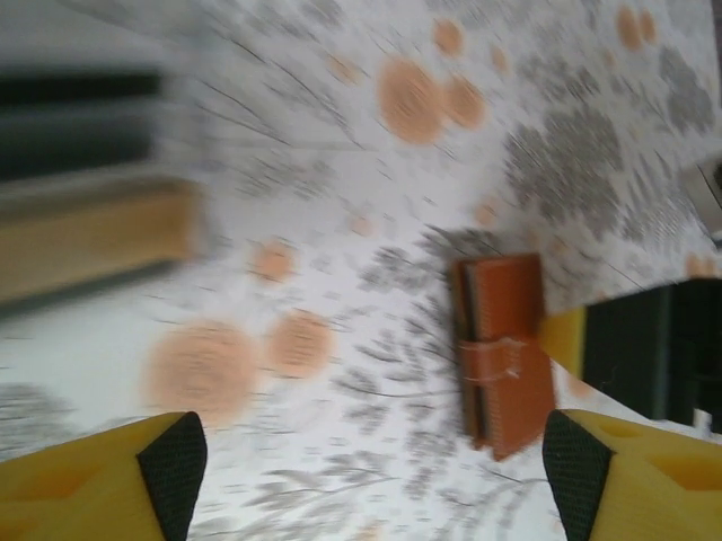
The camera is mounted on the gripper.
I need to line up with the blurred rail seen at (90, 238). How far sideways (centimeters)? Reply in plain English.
With respect to the gripper tips, the lateral displacement of the blurred rail seen at (90, 238) is 8 cm left.

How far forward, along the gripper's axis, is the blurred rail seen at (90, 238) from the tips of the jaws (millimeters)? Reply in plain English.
Measured along the approach axis, the fingertips are short of the blurred rail seen at (90, 238) by 44 mm.

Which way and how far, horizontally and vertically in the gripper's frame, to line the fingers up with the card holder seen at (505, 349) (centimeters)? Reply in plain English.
To line the gripper up with the card holder seen at (505, 349) in its own frame, it should move 7 cm right and 7 cm down.

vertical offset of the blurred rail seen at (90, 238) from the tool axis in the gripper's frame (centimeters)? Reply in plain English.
For the arm to point straight at the blurred rail seen at (90, 238), its up/down shift in gripper coordinates is 3 cm up.

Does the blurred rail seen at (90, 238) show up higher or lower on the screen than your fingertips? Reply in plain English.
In the frame, the blurred rail seen at (90, 238) appears higher than the fingertips.

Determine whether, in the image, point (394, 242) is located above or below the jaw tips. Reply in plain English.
In the image, point (394, 242) is above the jaw tips.

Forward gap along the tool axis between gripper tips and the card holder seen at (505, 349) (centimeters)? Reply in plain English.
Depth-wise, along the approach, the card holder seen at (505, 349) lies in front of the fingers by 12 cm.

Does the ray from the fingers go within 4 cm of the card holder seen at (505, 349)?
No.

